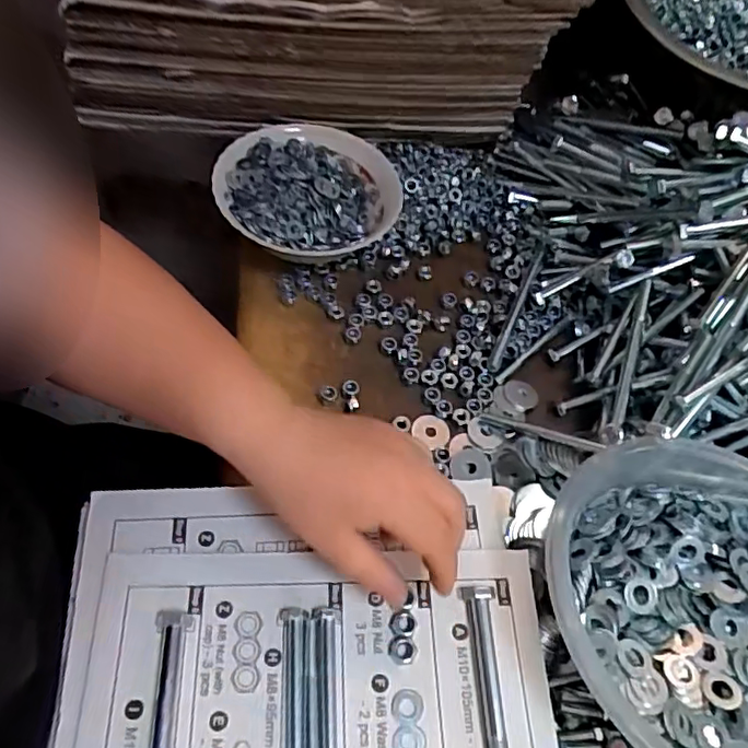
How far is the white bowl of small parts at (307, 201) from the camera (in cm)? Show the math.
Endpoints: (212, 192), (403, 192)
Actual span ≈ 15.9 cm
Apparent span = 403 - 212 = 191 px
Focal length ≈ 630 px
Distance = focal length · actual span / apparent span = 630 · 15.9 / 191 = 52.4 cm
